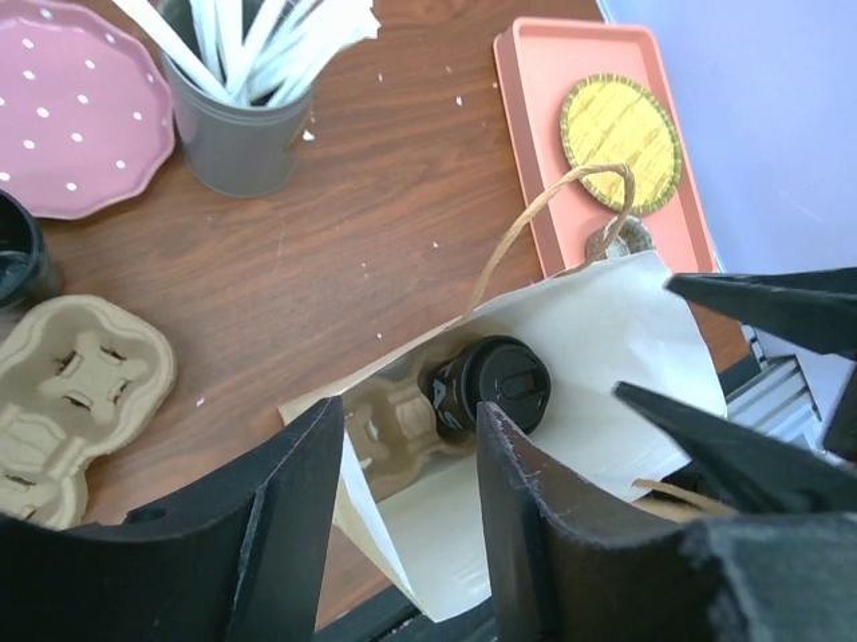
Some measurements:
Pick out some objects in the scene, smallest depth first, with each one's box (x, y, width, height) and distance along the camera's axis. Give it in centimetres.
- black cup: [0, 190, 63, 130]; 34.3 cm
- white wrapped straw: [190, 0, 34, 83]; 36.1 cm
- white wrapped straw: [114, 0, 119, 104]; 37.2 cm
- white wrapped straw: [252, 0, 65, 72]; 37.4 cm
- white wrapped straw: [202, 0, 42, 82]; 37.9 cm
- white wrapped straw: [226, 0, 61, 96]; 38.8 cm
- gray cup: [159, 0, 153, 198]; 41.0 cm
- black cup: [428, 336, 122, 101]; 42.7 cm
- purple polka dot plate: [0, 0, 175, 219]; 44.8 cm
- pink tray: [494, 17, 222, 259]; 62.6 cm
- yellow round coaster: [561, 74, 122, 141]; 63.5 cm

